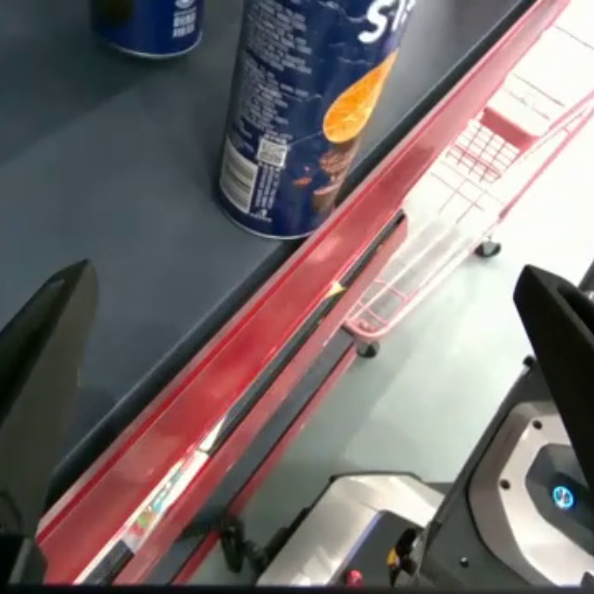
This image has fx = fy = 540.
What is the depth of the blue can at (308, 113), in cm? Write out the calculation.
Real size ≈ 6.0 cm
Opposite edges: (230, 102), (367, 123)
Size in pixels = sqrt((367 - 230)^2 + (123 - 102)^2) = 139 px
Distance from the camera = focal length * real size / size in pixels = 540 * 6.0 / 139 = 23.3 cm
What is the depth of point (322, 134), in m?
0.227
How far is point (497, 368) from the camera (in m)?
1.494
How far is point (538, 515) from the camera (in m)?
0.377
